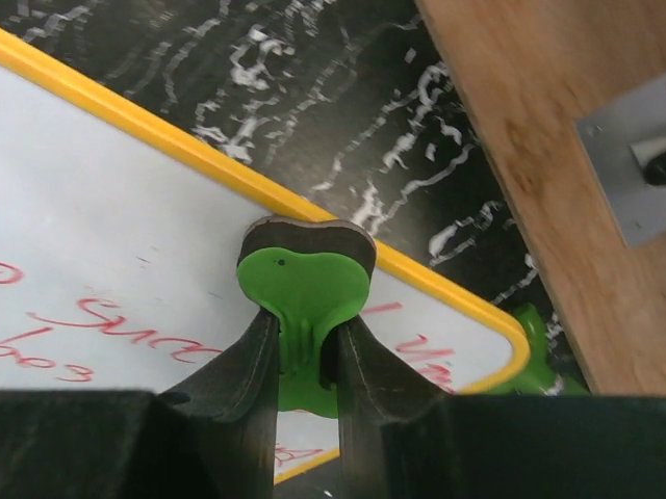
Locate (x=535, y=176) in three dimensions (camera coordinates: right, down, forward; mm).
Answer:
(142, -51, 322)

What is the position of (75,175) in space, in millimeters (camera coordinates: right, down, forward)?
(-72, -21, 122)

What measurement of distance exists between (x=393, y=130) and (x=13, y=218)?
24.8cm

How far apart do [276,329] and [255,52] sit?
0.825 feet

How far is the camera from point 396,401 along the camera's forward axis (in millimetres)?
72

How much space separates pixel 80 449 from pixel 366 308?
12.8 centimetres

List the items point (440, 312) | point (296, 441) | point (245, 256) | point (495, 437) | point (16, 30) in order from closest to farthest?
point (495, 437) → point (245, 256) → point (440, 312) → point (296, 441) → point (16, 30)

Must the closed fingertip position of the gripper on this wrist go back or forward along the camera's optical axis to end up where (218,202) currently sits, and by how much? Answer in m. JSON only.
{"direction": "back", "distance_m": 0.022}

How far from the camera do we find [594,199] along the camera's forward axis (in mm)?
326

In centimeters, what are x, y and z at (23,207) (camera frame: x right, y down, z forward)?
(-9.3, -1.3, 13.1)

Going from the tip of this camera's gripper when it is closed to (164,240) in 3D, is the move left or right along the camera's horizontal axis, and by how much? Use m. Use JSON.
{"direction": "left", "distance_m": 0.039}

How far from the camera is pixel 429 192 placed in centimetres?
32.9

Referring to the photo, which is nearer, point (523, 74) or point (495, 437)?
point (495, 437)

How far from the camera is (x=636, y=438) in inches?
1.30

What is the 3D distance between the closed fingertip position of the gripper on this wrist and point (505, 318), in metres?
0.075

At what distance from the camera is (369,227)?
327 mm

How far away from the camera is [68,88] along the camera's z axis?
10.4 centimetres

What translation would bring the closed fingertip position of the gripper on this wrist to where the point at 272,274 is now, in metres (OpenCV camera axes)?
(-0.002, -0.012, -0.030)

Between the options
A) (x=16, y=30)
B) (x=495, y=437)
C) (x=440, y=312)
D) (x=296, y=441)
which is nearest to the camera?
(x=495, y=437)

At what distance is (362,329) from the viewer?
11.8 centimetres

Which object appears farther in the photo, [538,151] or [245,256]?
[538,151]

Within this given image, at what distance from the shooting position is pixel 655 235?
1.081 ft

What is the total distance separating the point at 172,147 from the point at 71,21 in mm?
268

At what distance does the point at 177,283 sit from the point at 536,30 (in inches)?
11.81

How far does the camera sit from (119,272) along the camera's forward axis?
0.151m

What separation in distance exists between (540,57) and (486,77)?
1.58 inches

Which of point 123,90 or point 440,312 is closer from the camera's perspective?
point 440,312
